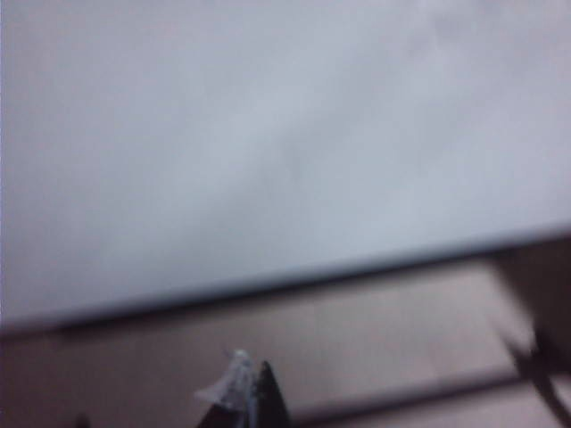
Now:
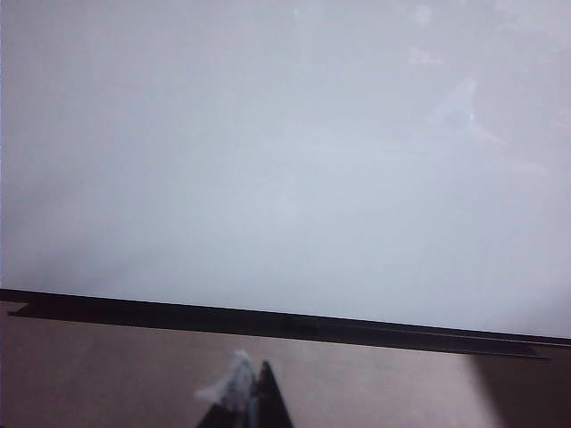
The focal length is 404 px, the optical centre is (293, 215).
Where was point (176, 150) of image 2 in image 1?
[148, 173]
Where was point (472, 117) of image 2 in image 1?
[403, 69]
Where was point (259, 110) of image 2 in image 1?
[209, 118]
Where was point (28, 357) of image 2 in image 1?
[89, 365]
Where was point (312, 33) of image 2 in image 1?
[234, 37]
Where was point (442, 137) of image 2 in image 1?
[381, 95]
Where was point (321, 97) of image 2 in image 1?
[261, 91]
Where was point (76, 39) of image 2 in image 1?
[27, 105]
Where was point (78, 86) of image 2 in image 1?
[45, 144]
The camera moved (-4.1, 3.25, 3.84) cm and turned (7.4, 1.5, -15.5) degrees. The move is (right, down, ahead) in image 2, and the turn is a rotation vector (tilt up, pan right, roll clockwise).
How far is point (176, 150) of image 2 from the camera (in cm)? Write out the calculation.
Same point in image 1: (148, 173)
Lens distortion: small
With the camera's turn undone = (148, 173) rotated by (-7.4, -1.5, 15.5) degrees = (147, 186)
Disparity in y = 186 − 150 = 36 px
Pixels from centre = 186 − 215 = -29 px
Depth = (focal length × move down − pixels from centre × move ahead) / disparity = (404 × 3.25 − (-29) × 3.84) / 36 = (1313 − (-111.36)) / 36 = 1424.36 / 36 = 39.6 cm
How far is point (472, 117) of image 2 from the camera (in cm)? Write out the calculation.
Same point in image 1: (403, 69)
Lens distortion: small
With the camera's turn undone = (403, 69) rotated by (-7.4, -1.5, 15.5) degrees = (415, 157)
Disparity in x = 415 − 472 = -57 px
Pixels from centre = 415 − 293 = 122 px
Depth = (focal length × move right − pixels from centre × move ahead) / disparity = (404 × (-4.1) − 122 × 3.84) / (-57) = (-1656.4 − 468.48) / (-57) = -2124.88 / (-57) = 37.3 cm
